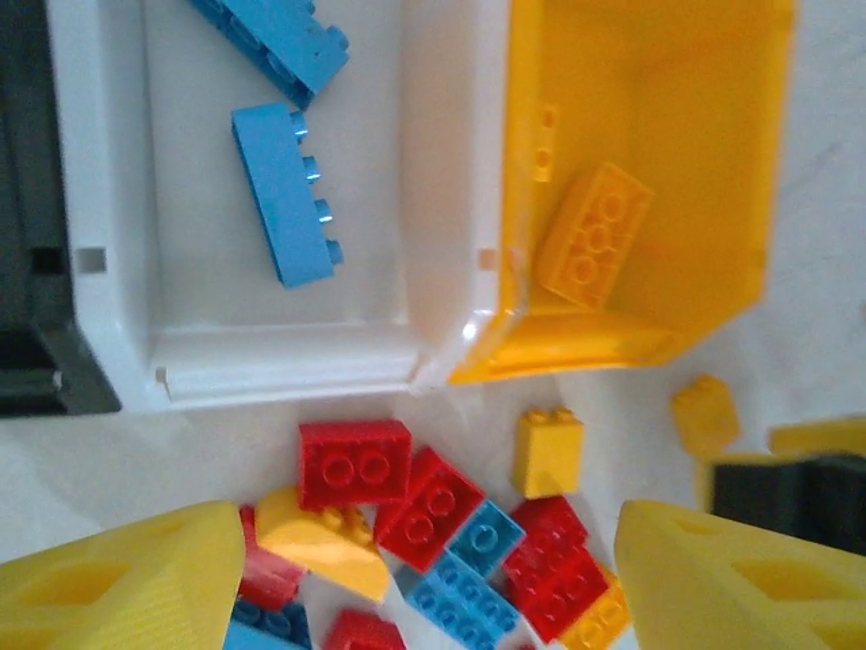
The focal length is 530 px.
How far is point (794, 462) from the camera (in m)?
0.208
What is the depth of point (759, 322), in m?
0.327
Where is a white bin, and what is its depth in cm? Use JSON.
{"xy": [102, 164], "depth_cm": 13.1}
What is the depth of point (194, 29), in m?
0.201
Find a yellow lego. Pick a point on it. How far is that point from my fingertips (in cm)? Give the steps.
Where the fingertips would meet: pixel (429, 527), depth: about 9.3 cm
Yellow lego: pixel (593, 233), depth: about 24.9 cm
Ahead = object depth - fingertip depth = 24.9 - 9.3 = 15.6 cm
Right of the fingertips: about 7.8 cm
Down from the fingertips: about -7.9 cm
Distance = sqrt(ahead^2 + right^2 + down^2) = sqrt(15.6^2 + 7.8^2 + (-7.9)^2) = 19.1 cm
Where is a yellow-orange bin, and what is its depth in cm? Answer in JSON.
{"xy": [731, 176], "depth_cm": 21.6}
